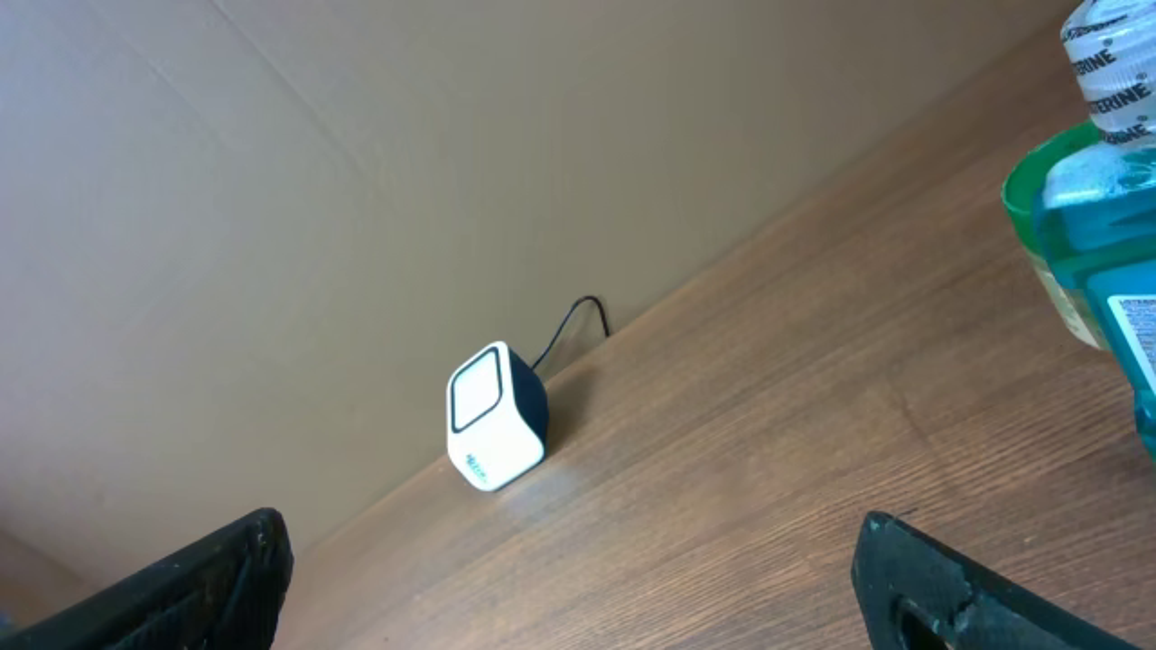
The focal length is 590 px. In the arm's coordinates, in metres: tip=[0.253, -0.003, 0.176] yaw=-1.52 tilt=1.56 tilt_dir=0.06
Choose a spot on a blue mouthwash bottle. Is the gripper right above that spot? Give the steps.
Blue mouthwash bottle: pixel (1097, 197)
Where the gripper would land: below the image
Offset right in the image ≈ 0.129 m
Offset up in the image ≈ 0.083 m
Image right, in the arm's axes = (cos(yaw), sin(yaw)) = (cos(-1.52), sin(-1.52)) = (0.051, -0.999)
Image up, in the arm's axes = (-sin(yaw), cos(yaw)) = (0.999, 0.051)
Move = offset right * image right + offset up * image up = 0.129 * (0.051, -0.999) + 0.083 * (0.999, 0.051) = (0.089, -0.125) m
New position = tip + move = (0.253, -0.003) + (0.089, -0.125) = (0.342, -0.128) m
Length of the move = sqrt(0.089^2 + (-0.125)^2) = 0.153 m
Lined up (within 0.02 m)? 0.153 >= 0.02, so no
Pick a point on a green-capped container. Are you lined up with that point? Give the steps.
Green-capped container: pixel (1025, 172)
Where the gripper would land: below the image
Offset right in the image ≈ 0.166 m
Offset up in the image ≈ 0.187 m
Image right, in the arm's axes = (cos(yaw), sin(yaw)) = (cos(-1.52), sin(-1.52)) = (0.051, -0.999)
Image up, in the arm's axes = (-sin(yaw), cos(yaw)) = (0.999, 0.051)
Move = offset right * image right + offset up * image up = 0.166 * (0.051, -0.999) + 0.187 * (0.999, 0.051) = (0.195, -0.156) m
New position = tip + move = (0.253, -0.003) + (0.195, -0.156) = (0.448, -0.159) m
Length of the move = sqrt(0.195^2 + (-0.156)^2) = 0.250 m
Lined up (within 0.02 m)? 0.250 >= 0.02, so no
